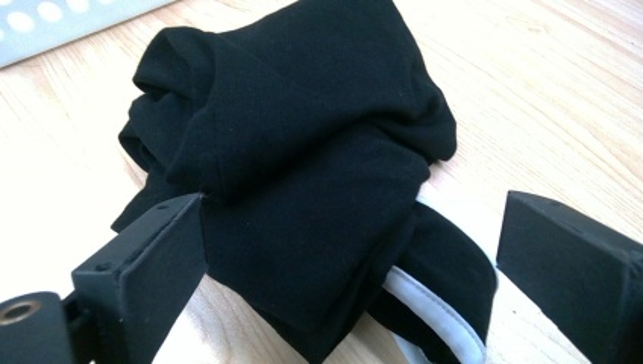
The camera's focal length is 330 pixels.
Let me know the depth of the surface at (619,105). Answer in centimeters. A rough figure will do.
22 cm, roughly.
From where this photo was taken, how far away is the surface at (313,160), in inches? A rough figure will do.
It's about 5 in away.
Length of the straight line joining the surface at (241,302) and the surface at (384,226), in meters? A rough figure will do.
0.07 m or so.
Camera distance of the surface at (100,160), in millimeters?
Maybe 167 mm.
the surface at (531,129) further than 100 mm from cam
yep
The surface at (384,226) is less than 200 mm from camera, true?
yep
